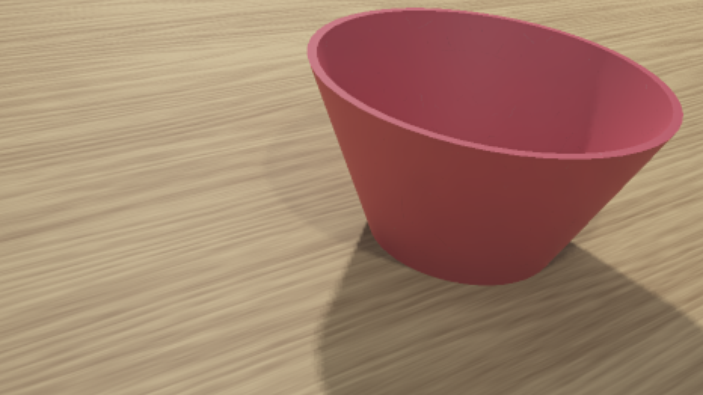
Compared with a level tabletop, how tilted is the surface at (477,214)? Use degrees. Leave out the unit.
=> 66
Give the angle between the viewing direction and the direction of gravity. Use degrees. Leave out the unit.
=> 61
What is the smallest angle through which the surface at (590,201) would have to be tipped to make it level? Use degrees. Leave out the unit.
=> 65
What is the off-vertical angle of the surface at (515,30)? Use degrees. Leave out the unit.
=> 25
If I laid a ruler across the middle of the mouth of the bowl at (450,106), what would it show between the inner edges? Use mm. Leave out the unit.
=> 102
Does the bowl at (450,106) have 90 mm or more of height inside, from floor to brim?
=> No
